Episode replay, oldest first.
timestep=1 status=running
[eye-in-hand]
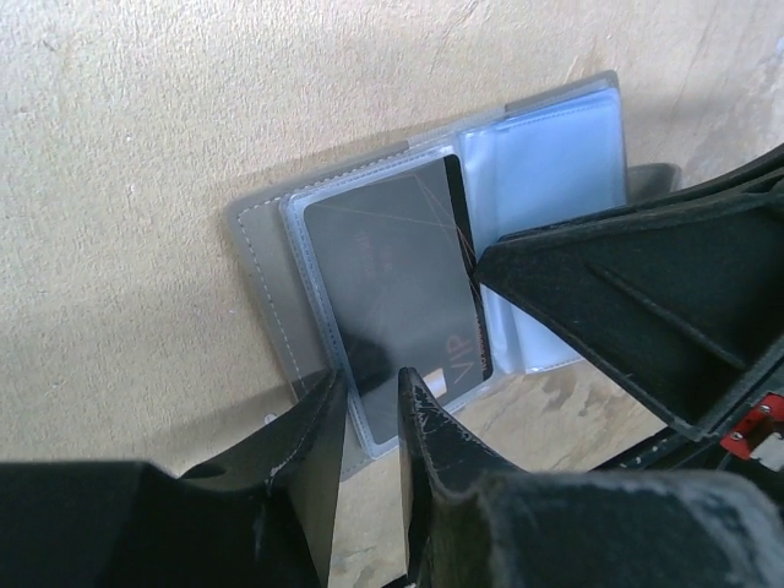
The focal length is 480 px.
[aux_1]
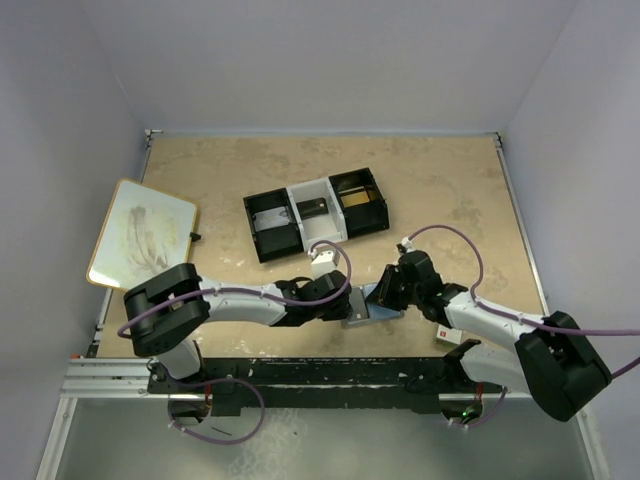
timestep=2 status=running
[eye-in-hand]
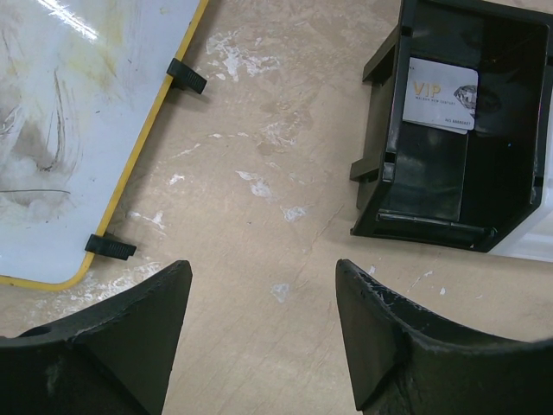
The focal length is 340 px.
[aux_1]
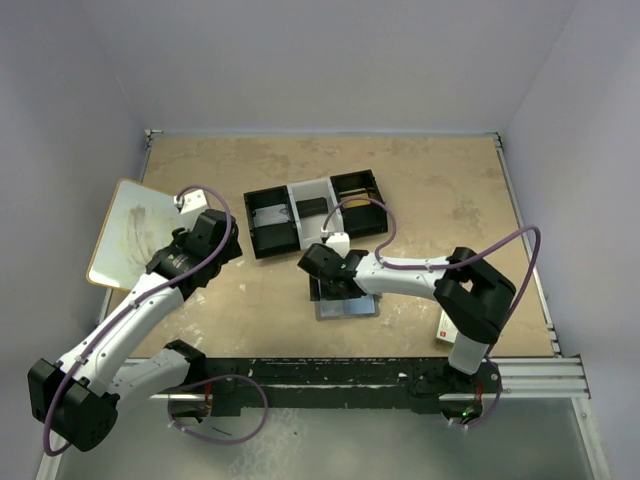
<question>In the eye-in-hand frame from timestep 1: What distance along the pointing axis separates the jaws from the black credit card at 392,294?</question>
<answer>2cm or so.</answer>
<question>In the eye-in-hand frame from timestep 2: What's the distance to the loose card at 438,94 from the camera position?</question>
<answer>Its depth is about 31cm.</answer>
